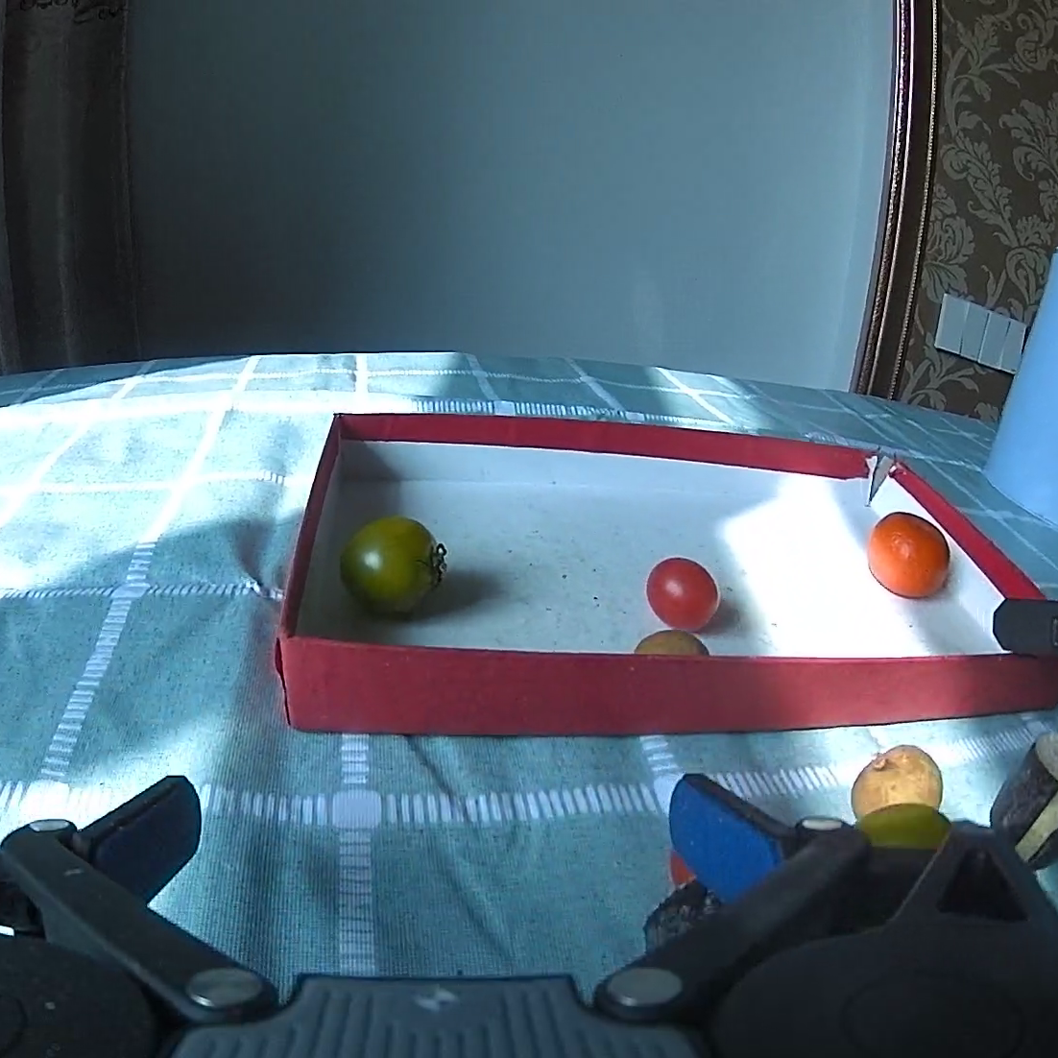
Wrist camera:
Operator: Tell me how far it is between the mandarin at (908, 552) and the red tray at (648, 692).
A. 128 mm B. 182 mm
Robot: B. 182 mm
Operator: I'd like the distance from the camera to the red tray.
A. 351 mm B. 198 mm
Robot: B. 198 mm
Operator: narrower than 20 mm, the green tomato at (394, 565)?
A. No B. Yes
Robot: A. No
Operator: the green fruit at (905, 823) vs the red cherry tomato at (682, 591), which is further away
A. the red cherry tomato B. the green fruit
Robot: A. the red cherry tomato
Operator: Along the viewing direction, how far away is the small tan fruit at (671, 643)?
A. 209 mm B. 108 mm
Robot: A. 209 mm
